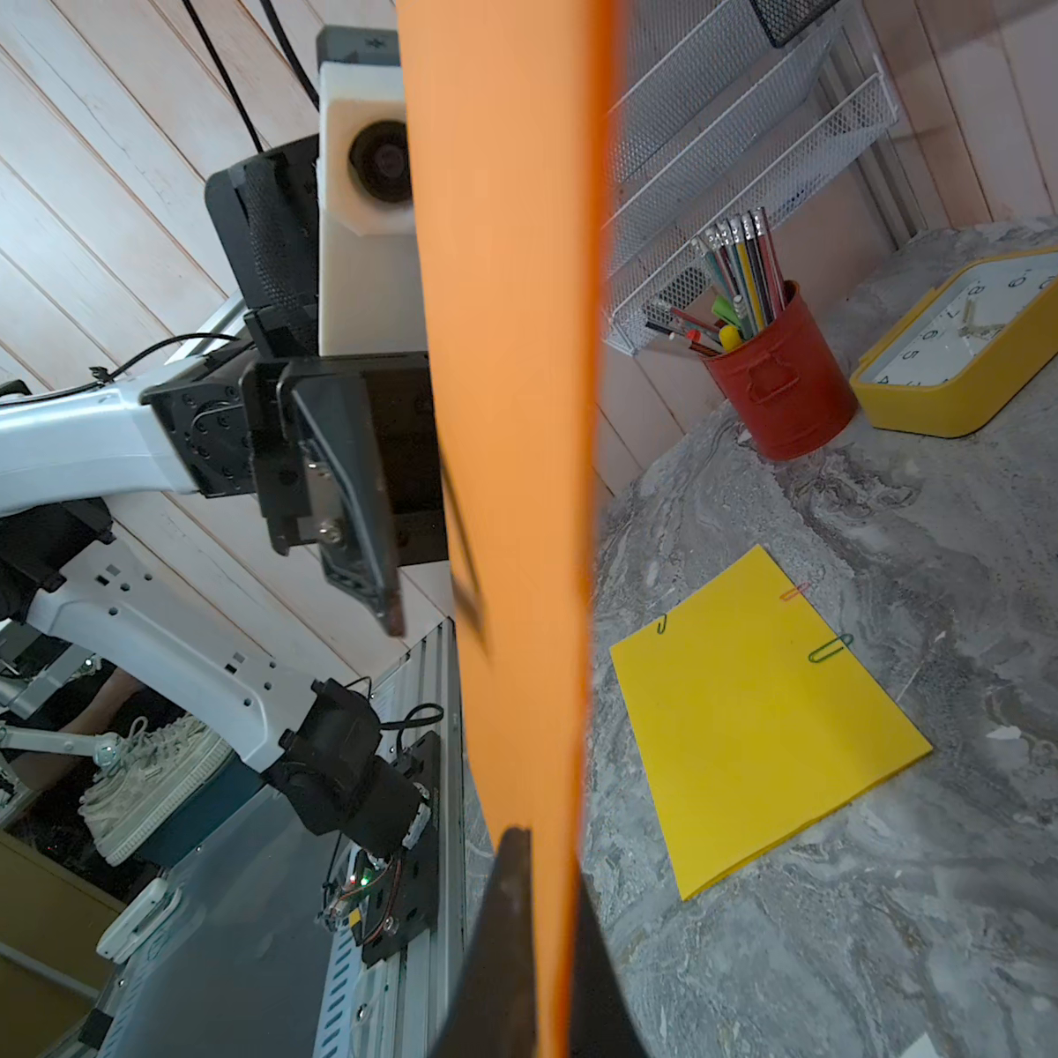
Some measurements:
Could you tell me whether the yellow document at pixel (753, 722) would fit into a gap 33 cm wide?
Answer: Yes
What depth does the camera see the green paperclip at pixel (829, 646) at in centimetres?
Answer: 37.2
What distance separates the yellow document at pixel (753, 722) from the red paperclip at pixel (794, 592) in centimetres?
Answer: 9.9
